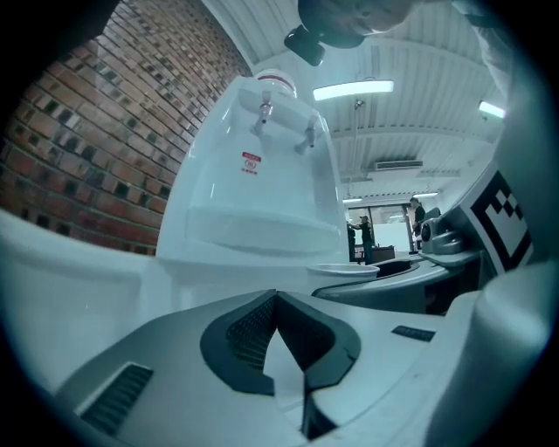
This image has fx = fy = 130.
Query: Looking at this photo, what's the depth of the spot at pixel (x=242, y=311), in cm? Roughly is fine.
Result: ~7 centimetres
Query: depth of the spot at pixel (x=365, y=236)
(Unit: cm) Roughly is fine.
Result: ~318 centimetres
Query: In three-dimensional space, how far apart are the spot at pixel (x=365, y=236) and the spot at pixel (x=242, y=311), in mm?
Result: ~3892 millimetres
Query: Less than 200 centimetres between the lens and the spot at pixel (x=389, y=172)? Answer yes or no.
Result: No
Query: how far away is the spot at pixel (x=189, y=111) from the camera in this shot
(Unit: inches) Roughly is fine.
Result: ~19 inches
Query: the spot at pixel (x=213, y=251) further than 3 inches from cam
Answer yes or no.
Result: Yes
